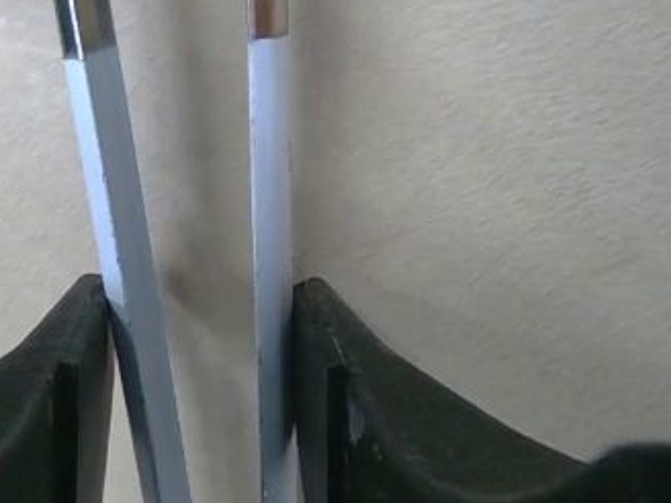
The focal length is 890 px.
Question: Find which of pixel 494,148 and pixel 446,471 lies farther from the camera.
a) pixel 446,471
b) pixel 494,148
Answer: b) pixel 494,148

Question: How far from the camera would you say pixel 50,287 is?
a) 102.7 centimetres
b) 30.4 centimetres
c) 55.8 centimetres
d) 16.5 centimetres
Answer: d) 16.5 centimetres

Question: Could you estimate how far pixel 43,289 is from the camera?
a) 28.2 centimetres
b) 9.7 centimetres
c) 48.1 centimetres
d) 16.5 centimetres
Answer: d) 16.5 centimetres

